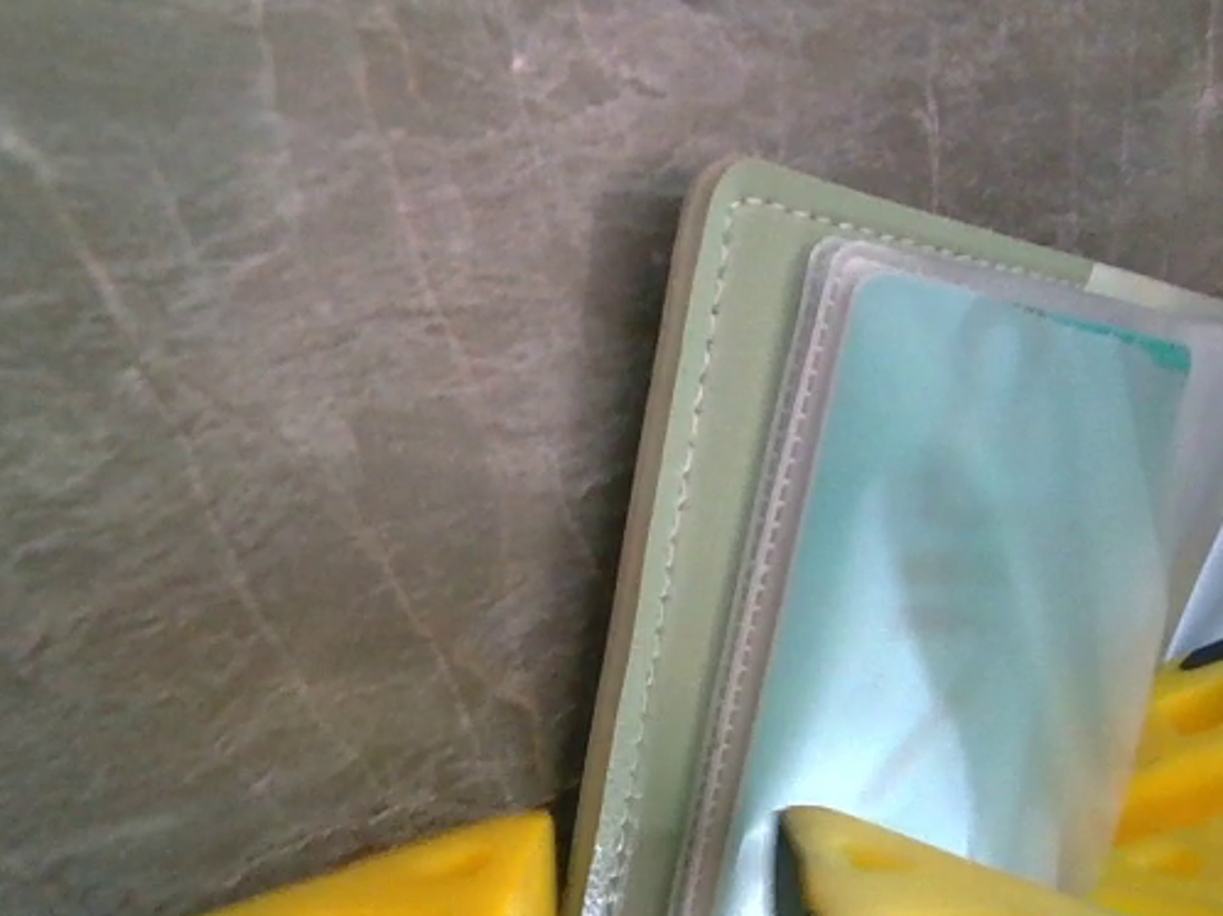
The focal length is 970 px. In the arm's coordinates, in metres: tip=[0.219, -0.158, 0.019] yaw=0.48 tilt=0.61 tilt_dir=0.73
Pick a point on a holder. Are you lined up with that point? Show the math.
Holder: pixel (701, 502)
Going straight down, the gripper lands at: (663, 860)
Error right in the image ≈ 0.005 m
Error up in the image ≈ 0.036 m
Image right, in the arm's axes = (cos(yaw), sin(yaw)) = (cos(0.48), sin(0.48)) = (0.887, 0.462)
Image up, in the arm's axes = (-sin(yaw), cos(yaw)) = (-0.462, 0.887)
Move = error right * image right + error up * image up = 0.005 * (0.887, 0.462) + 0.036 * (-0.462, 0.887) = (-0.012, 0.034) m
Target = tip + move = (0.219, -0.158) + (-0.012, 0.034) = (0.207, -0.124) m
Distance to move = sqrt((-0.012)^2 + 0.034^2) = 0.036 m
Lined up (within 0.02 m)? 0.036 >= 0.02, so no
